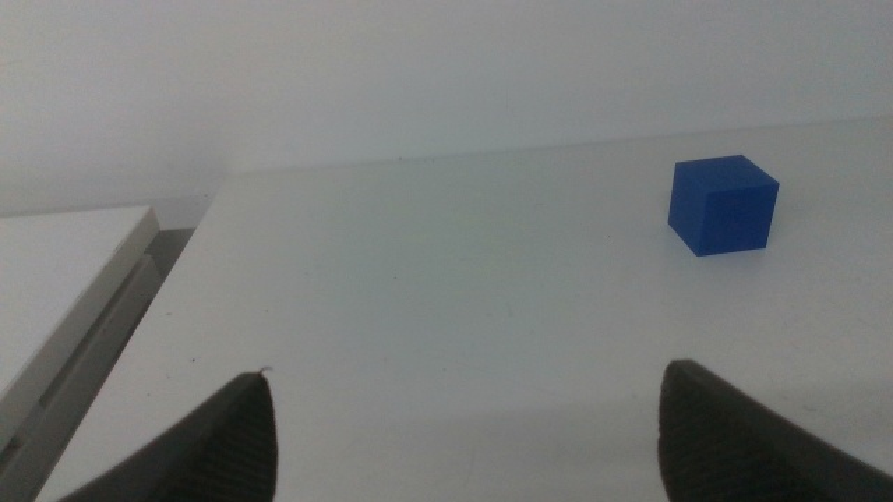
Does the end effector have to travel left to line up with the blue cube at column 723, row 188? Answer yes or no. no
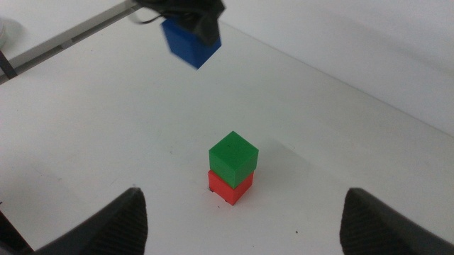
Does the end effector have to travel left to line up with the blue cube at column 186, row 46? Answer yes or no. yes
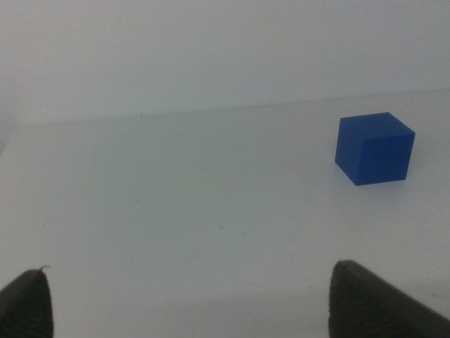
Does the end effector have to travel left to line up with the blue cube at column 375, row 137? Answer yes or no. no
